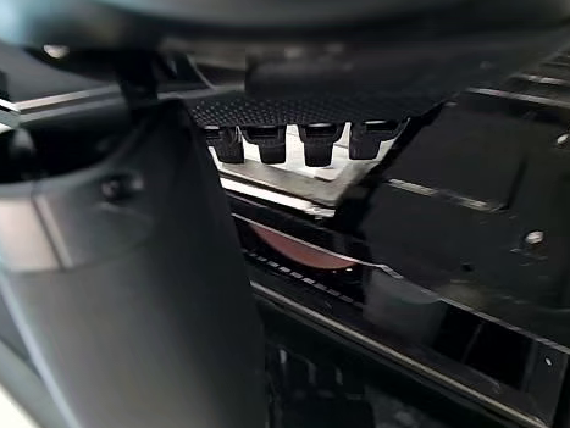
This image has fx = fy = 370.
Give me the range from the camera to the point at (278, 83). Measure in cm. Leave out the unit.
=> 6.2
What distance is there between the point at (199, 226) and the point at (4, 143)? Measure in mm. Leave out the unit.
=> 29
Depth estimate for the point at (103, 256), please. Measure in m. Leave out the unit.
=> 0.049
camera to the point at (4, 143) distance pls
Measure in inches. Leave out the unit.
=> 2.1
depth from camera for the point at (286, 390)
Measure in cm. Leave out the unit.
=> 15.5
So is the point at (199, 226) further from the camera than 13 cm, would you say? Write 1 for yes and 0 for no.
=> 0
